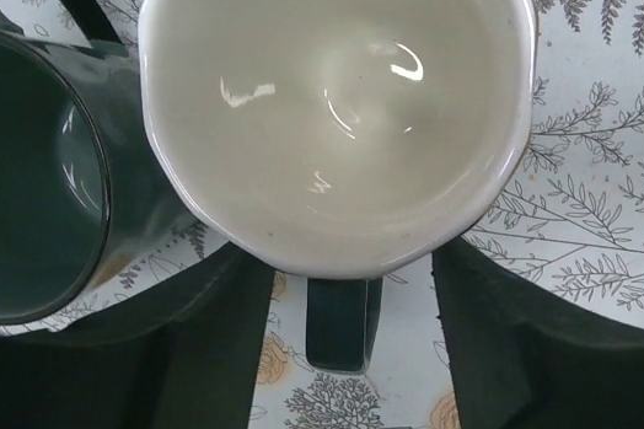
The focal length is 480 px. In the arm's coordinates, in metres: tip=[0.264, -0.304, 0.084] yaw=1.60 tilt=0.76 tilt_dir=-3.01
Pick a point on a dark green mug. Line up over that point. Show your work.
Dark green mug: pixel (75, 198)
Where the gripper would land: (368, 202)
Gap right in the picture ≈ -0.137 m
Gap up in the picture ≈ 0.000 m
Picture right, in the arm's axes = (cos(yaw), sin(yaw)) = (cos(1.60), sin(1.60)) = (-0.029, 1.000)
Picture up, in the arm's axes = (-sin(yaw), cos(yaw)) = (-1.000, -0.029)
Move = gap right * picture right + gap up * picture up = -0.137 * (-0.029, 1.000) + 0.000 * (-1.000, -0.029) = (0.004, -0.137) m
Goal = tip + move = (0.264, -0.304) + (0.004, -0.137) = (0.268, -0.441) m
Length of the move = sqrt(0.004^2 + (-0.137)^2) = 0.137 m
Lined up to begin with (within 0.02 m)? 0.137 >= 0.02, so no
